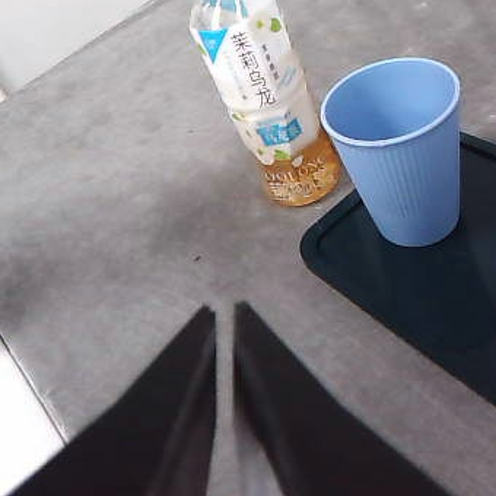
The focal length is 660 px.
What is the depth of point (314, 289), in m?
0.451
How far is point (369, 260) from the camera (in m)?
0.446
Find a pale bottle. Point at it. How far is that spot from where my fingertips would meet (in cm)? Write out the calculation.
Where the fingertips would meet: at (226, 326), depth ~ 12.3 cm
Pale bottle: at (254, 98), depth ~ 43.7 cm
Forward = object depth - fingertip depth = 43.7 - 12.3 = 31.4 cm
Right of the fingertips ~ 2.1 cm
Down from the fingertips ~ -7.6 cm
Total distance = sqrt(forward**2 + right**2 + down**2) = sqrt(31.4**2 + 2.1**2 + (-7.6)**2) = 32.4 cm
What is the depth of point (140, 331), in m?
0.480
